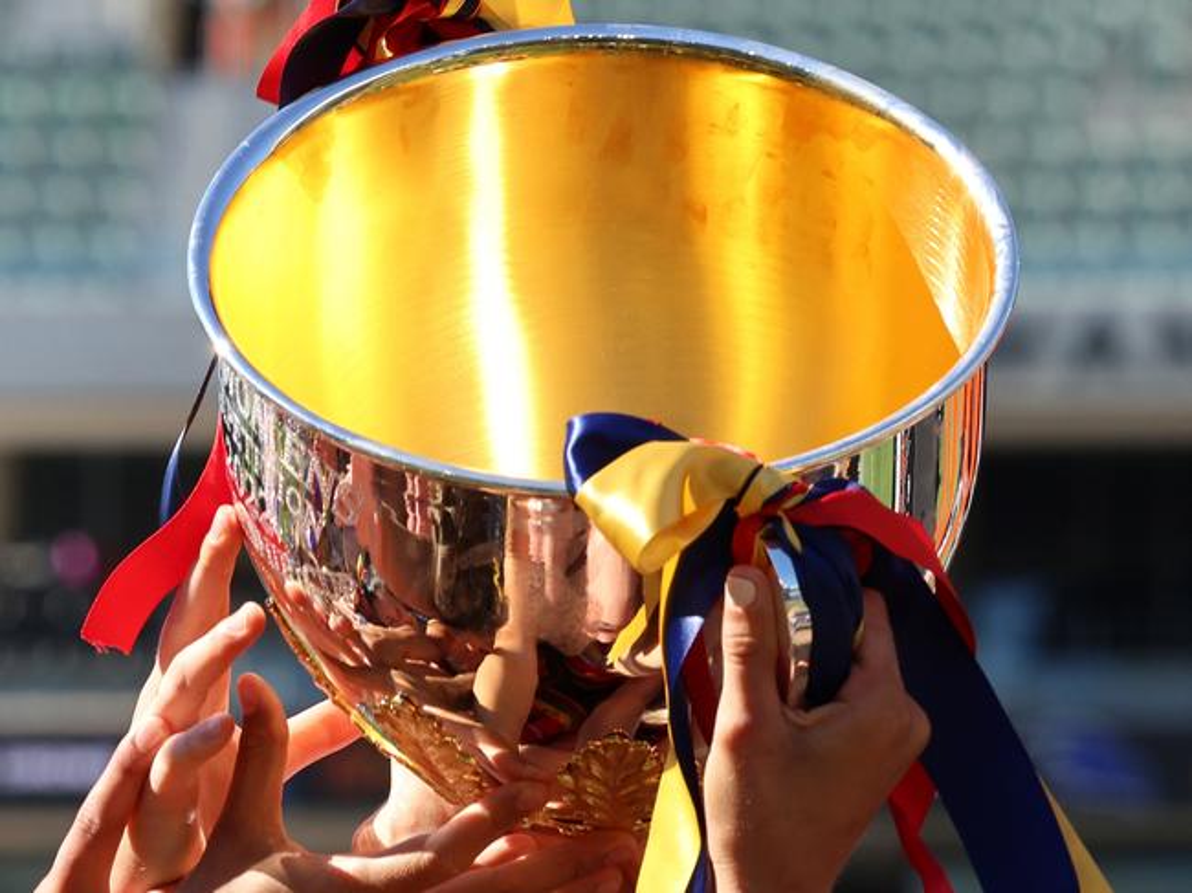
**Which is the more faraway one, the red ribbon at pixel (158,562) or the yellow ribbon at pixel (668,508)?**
The red ribbon

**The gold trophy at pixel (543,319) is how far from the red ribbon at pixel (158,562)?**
Roughly 0.18 m

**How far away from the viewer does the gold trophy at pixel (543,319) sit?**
Roughly 1.34 m

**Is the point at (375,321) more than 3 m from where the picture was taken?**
Nope

